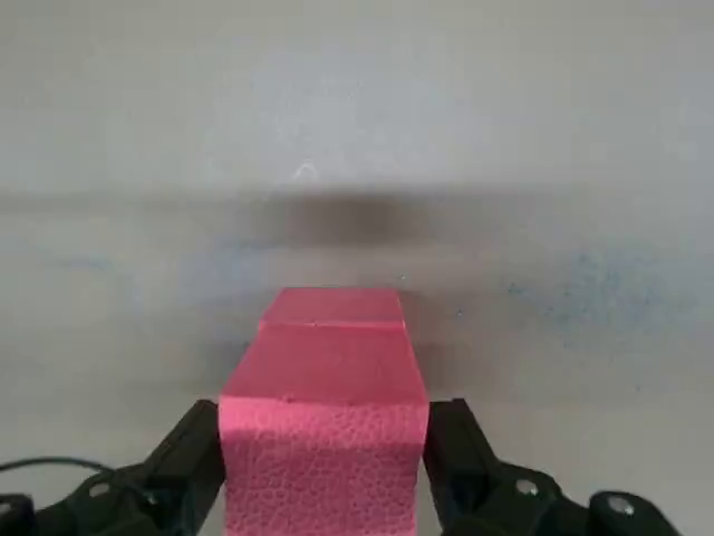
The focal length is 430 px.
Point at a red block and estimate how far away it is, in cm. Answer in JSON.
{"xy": [324, 410], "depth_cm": 11.0}
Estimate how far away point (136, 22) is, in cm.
20.7
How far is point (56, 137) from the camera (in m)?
0.218
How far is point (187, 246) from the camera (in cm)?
23.0
